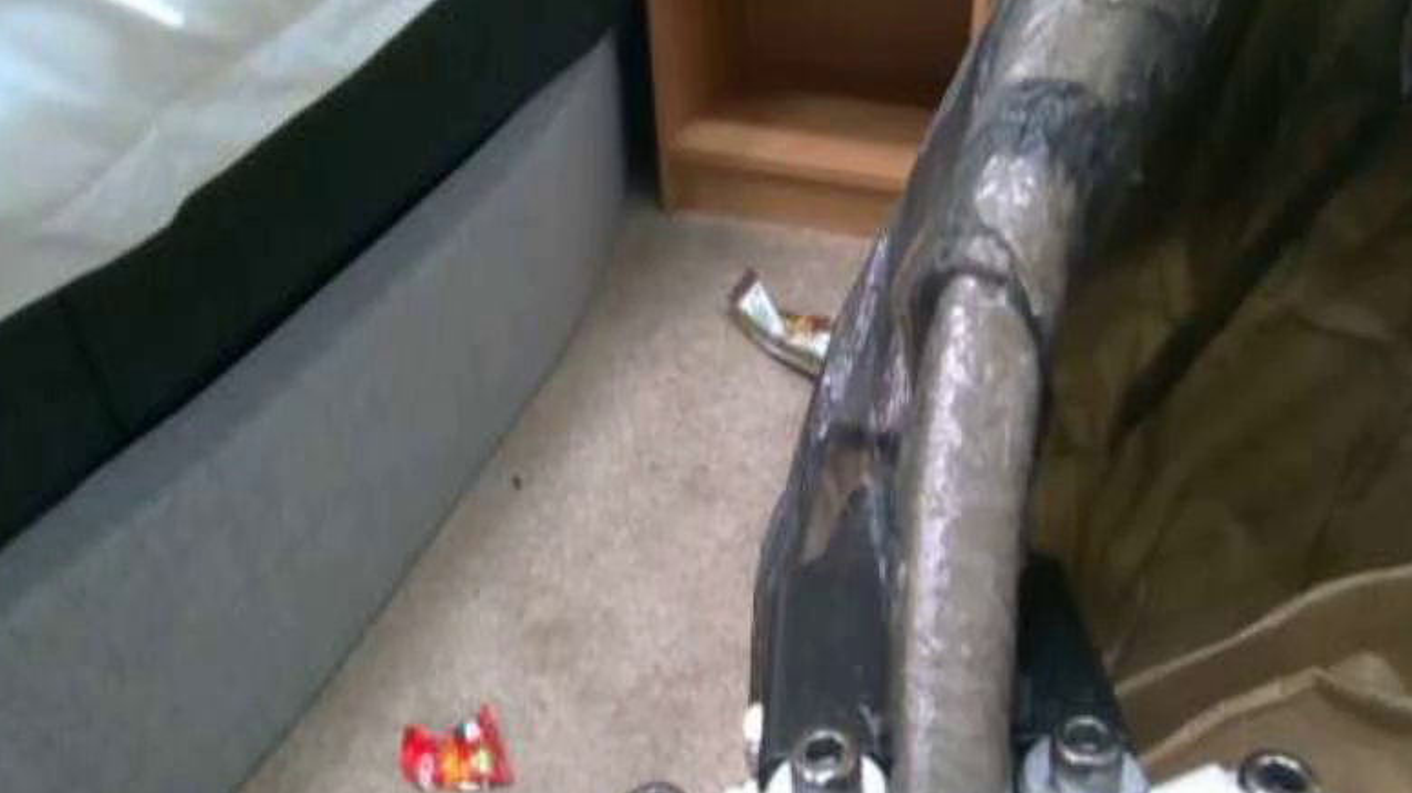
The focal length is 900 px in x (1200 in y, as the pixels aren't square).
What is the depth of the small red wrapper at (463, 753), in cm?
61.4
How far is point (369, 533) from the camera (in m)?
0.688
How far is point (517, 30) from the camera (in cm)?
80.0
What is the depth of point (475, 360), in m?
0.787
